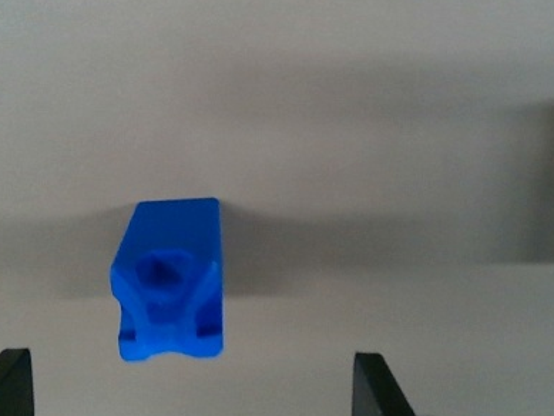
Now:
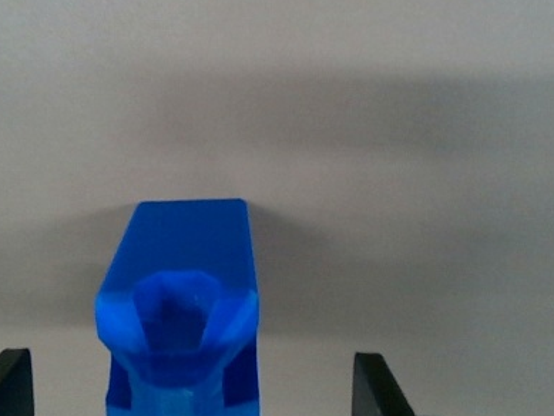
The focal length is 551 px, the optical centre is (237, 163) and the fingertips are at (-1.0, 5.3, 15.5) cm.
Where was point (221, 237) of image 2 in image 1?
[198, 226]
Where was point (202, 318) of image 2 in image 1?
[182, 281]
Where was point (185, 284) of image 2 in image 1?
[170, 258]
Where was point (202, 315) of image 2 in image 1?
[182, 279]
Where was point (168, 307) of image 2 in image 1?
[160, 273]
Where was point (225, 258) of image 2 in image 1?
[200, 241]
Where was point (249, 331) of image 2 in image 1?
[213, 288]
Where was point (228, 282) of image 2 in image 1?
[200, 257]
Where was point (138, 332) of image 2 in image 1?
[139, 290]
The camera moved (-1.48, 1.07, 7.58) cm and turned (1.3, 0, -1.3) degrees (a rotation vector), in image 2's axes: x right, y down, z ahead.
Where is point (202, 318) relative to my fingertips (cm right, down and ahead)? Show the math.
Same point in image 1: (182, 281)
Lens distortion: small
With the camera's turn undone = (182, 281) rotated by (-1.3, 0, 1.3) degrees = (179, 293)
Parallax in y = 293 - 318 = -25 px
Pixels from centre = 293 - 163 = 130 px
Depth = (focal length · move down - pixels from centre · move ahead) / parallax = (551 · 1.07 - 130 · 7.58) / (-25) = (589.57 - 985.4) / (-25) = -395.83 / (-25) = 15.8 cm
Right of the camera = (x - centre x) · depth / focal length = (202 - 237) · 15.8 / 551 = -1.0 cm
Down from the camera = (y - centre y) · depth / focal length = (318 - 163) · 15.8 / 551 = 4.4 cm
From the fingertips = (right, down, depth) - fingertips = (-1.0, 4.4, 15.8) - (-1.0, 5.3, 15.5) = (0.0, -0.9, 0.3) cm
Would the fingertips close on that exact spot? yes
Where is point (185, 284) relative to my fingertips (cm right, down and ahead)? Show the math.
Same point in image 1: (170, 258)
Lens distortion: small
With the camera's turn undone = (170, 258) rotated by (-1.3, 0, 1.3) degrees = (167, 269)
Parallax in x = 167 - 185 = -18 px
Pixels from centre = 167 - 237 = -70 px
Depth = (focal length · move right - pixels from centre · move ahead) / parallax = (551 · (-1.48) - (-70) · 7.58) / (-18) = (-815.48 - (-530.6)) / (-18) = -284.88 / (-18) = 15.8 cm
Right of the camera = (x - centre x) · depth / focal length = (185 - 237) · 15.8 / 551 = -1.5 cm
Down from the camera = (y - centre y) · depth / focal length = (284 - 163) · 15.8 / 551 = 3.5 cm
From the fingertips = (right, down, depth) - fingertips = (-1.5, 3.5, 15.8) - (-1.0, 5.3, 15.5) = (-0.5, -1.8, 0.3) cm
Would the fingertips close on that exact spot? no
